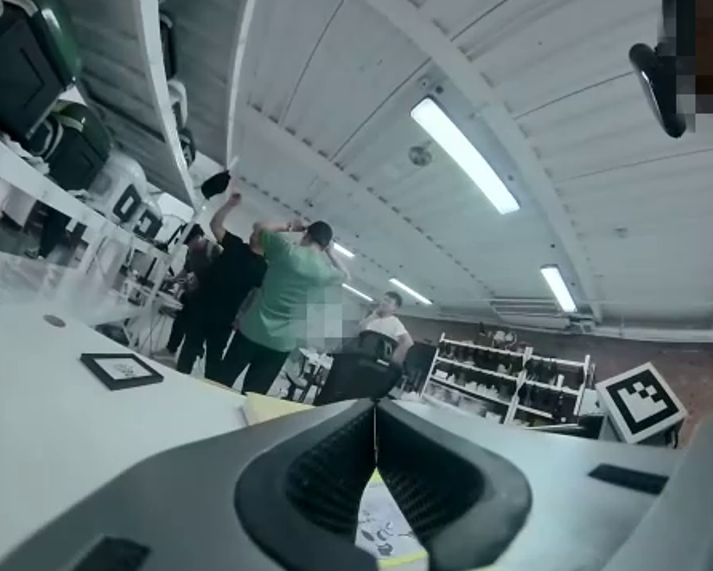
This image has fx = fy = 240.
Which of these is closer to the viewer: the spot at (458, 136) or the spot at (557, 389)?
spot at (458, 136)
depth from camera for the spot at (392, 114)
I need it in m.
1.84
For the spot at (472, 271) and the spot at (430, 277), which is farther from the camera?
spot at (430, 277)
